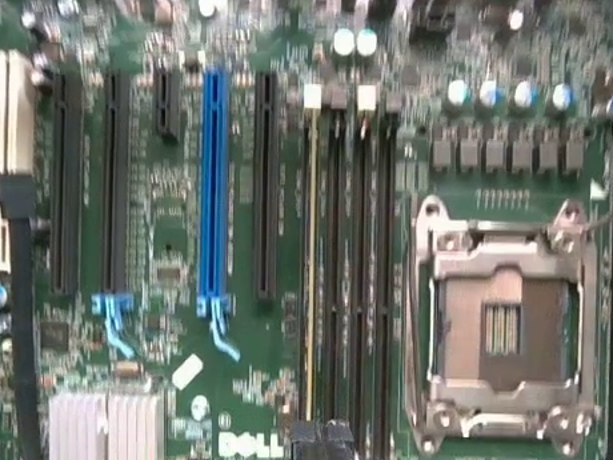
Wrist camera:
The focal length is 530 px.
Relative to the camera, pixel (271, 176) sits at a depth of 8.3 inches.
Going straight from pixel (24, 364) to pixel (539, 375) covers 8.1 inches.
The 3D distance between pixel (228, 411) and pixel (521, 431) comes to 4.6 inches.
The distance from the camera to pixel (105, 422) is 8.0 inches.
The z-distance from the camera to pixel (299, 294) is 8.4 inches.
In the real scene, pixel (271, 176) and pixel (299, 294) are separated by 1.9 inches, point to point.
